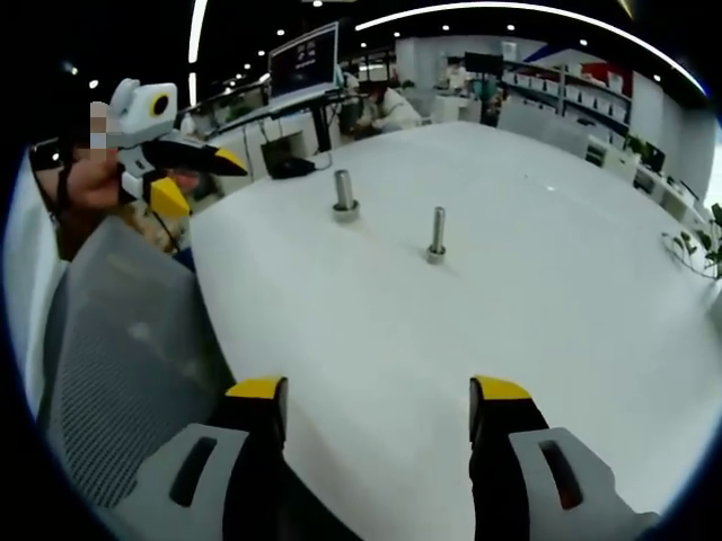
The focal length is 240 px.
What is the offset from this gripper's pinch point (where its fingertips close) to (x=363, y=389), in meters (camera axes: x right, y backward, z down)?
(-0.008, -0.034, 0.021)

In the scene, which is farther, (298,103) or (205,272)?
(298,103)

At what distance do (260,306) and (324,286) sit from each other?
7.1 cm

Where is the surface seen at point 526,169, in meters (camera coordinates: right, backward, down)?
(0.378, -0.446, -0.255)

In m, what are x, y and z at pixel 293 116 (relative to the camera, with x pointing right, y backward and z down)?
(-0.684, -1.730, -1.427)

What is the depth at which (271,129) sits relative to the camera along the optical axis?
1.62 meters

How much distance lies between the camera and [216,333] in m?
0.20

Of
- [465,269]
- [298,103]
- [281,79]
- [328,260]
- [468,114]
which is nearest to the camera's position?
[465,269]

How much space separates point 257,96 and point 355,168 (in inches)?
171.06

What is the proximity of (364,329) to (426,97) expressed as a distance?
3238mm

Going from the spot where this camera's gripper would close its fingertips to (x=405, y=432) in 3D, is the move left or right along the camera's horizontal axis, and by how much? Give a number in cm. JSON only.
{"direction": "right", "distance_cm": 2.0}

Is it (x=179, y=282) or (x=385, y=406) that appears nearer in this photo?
(x=385, y=406)

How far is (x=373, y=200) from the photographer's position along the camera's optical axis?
35.7 centimetres

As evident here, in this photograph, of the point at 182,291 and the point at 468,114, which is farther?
the point at 468,114

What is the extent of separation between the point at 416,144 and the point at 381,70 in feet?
11.72

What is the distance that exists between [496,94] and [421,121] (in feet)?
6.29

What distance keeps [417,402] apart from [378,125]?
2.27 meters

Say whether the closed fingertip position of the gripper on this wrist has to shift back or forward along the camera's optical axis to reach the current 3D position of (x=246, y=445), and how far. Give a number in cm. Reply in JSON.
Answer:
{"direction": "back", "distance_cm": 7.4}

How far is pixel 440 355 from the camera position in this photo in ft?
0.56

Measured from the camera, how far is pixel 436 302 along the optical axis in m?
0.21

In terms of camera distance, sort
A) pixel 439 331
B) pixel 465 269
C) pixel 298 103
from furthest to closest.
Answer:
pixel 298 103 > pixel 465 269 > pixel 439 331

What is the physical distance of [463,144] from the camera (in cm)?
58.7

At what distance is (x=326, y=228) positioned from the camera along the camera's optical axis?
1.028 ft

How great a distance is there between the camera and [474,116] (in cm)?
281.1

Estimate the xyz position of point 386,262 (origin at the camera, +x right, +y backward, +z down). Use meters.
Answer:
(0.017, -0.253, -0.014)

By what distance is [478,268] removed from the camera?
232mm

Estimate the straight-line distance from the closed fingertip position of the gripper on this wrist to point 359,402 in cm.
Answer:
4.1
